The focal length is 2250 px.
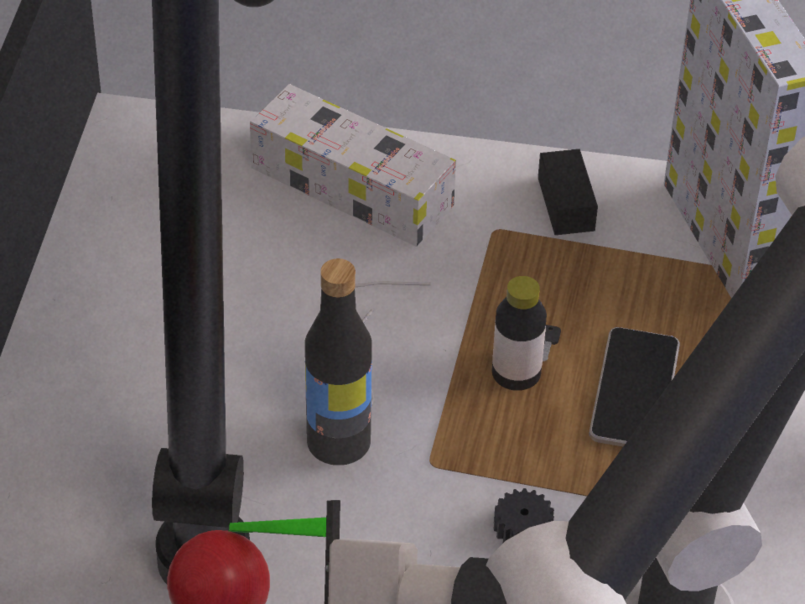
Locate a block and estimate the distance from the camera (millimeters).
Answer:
(567,192), 2284 millimeters

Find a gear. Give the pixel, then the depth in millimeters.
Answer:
(521, 512), 2034 millimeters

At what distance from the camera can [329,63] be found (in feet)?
11.119

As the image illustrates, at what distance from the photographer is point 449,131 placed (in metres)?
3.293

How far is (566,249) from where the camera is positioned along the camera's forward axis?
2280mm

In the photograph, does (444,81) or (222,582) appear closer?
(222,582)

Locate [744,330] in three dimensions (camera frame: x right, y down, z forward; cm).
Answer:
(23.8, 2.0, 157.1)

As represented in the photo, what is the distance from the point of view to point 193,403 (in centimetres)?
184.3

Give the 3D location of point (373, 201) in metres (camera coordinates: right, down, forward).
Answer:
(-0.029, -0.101, 2.273)

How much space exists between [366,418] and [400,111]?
1316mm

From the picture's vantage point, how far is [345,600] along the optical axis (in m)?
1.629

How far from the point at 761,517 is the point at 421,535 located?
0.312m

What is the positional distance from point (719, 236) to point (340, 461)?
452 millimetres

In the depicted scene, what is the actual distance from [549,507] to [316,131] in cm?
49.8

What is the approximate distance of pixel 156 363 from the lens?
217.0 centimetres

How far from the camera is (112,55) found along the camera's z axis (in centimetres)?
339.2

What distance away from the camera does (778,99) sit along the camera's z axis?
2.026 meters

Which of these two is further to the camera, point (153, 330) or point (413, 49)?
point (413, 49)

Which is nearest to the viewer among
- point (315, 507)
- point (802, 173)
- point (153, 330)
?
point (802, 173)
